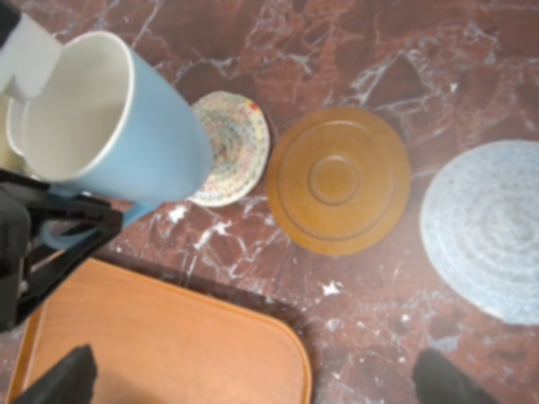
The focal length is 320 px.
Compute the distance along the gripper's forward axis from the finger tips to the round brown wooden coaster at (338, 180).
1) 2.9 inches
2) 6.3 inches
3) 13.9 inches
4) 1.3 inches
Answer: 2
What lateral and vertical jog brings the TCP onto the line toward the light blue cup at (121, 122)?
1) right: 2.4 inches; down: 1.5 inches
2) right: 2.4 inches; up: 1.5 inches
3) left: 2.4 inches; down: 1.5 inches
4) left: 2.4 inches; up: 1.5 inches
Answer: 4
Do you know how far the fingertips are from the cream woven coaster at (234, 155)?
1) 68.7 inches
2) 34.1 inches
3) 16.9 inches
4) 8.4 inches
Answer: 4
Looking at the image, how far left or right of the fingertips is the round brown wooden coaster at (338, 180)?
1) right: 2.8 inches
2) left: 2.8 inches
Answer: 1
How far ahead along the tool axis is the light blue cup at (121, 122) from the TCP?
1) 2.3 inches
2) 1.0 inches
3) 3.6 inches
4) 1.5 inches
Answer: 3
